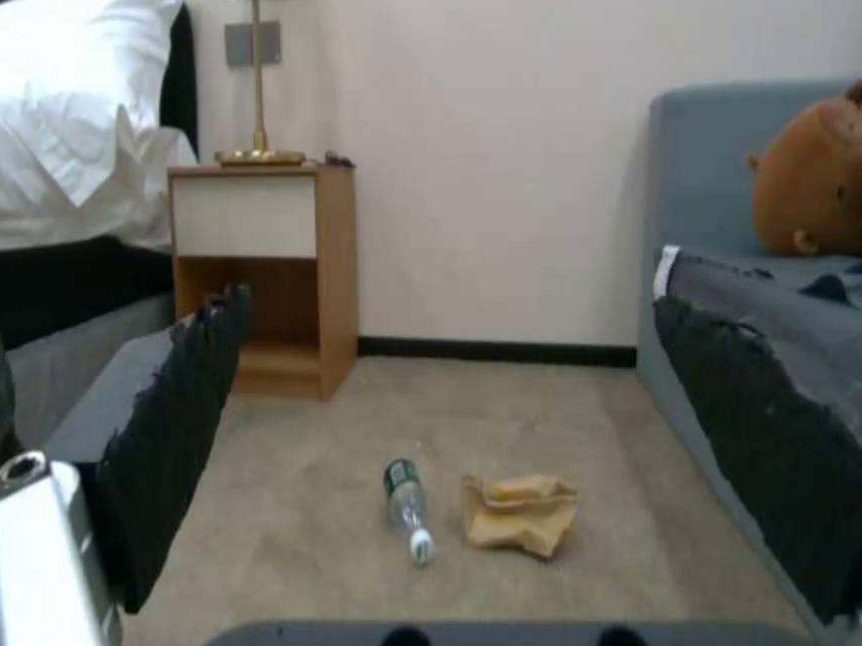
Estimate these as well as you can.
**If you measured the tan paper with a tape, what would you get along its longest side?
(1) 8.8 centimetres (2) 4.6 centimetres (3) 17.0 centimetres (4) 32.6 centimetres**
3

